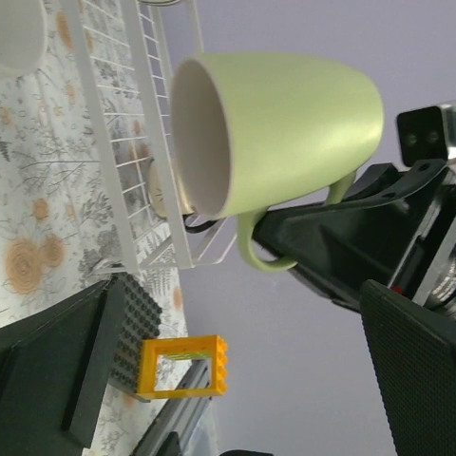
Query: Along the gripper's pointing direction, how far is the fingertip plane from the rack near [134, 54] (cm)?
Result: 26.2cm ahead.
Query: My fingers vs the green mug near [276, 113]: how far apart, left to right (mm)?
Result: Something like 17mm right.
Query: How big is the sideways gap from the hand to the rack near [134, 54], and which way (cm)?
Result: About 9.3cm left, I think.
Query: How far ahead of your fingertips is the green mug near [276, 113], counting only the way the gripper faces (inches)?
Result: Approximately 3.0in.
